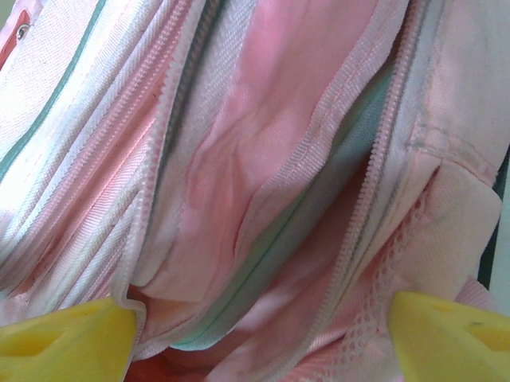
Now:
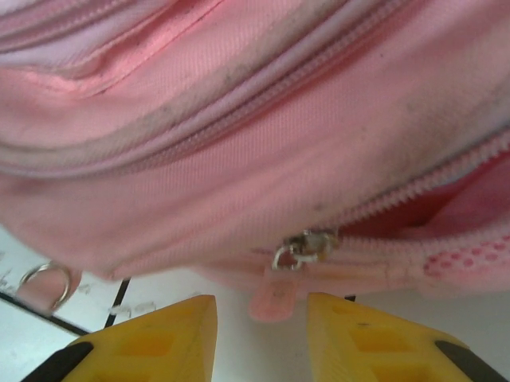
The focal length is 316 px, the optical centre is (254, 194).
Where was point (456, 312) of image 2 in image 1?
out of view
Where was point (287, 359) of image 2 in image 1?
out of view
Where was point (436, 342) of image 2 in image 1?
on the gripper
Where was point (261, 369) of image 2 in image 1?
out of view
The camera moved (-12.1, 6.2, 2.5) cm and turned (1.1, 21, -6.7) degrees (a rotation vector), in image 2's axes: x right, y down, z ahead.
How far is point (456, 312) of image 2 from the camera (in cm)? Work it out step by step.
Same point in image 1: out of view, so can't triangulate
Depth ≈ 11.3 cm
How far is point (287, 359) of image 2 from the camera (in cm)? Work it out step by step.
Same point in image 1: out of view, so can't triangulate
Depth ≈ 12.2 cm
